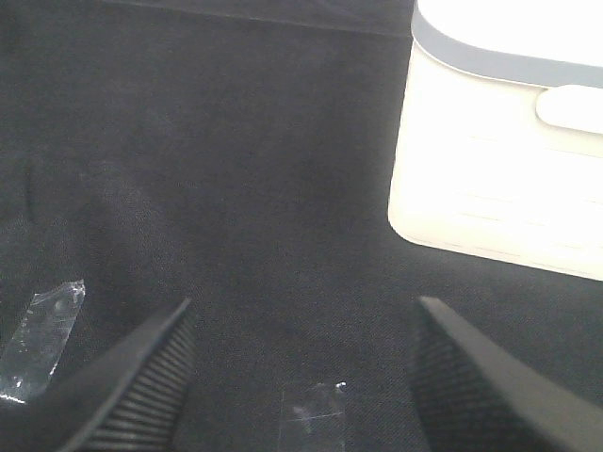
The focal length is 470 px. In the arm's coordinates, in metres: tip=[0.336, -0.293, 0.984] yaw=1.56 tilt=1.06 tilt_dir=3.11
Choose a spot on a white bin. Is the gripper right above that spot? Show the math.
White bin: pixel (499, 180)
Where the gripper would land: below the picture
Error right in the picture ≈ 0.150 m
Error up in the picture ≈ 0.176 m
Picture right, in the arm's axes = (cos(yaw), sin(yaw)) = (cos(1.56), sin(1.56)) = (0.011, 1.000)
Picture up, in the arm's axes = (-sin(yaw), cos(yaw)) = (-1.000, 0.011)
Move = error right · picture right + error up · picture up = 0.150 · (0.011, 1.000) + 0.176 · (-1.000, 0.011) = (-0.174, 0.152) m
Goal = tip + move = (0.336, -0.293) + (-0.174, 0.152) = (0.162, -0.141) m
Length of the move = √((-0.174)² + 0.152²) = 0.231 m
Lined up (within 0.02 m)? 0.231 ≥ 0.02, so no
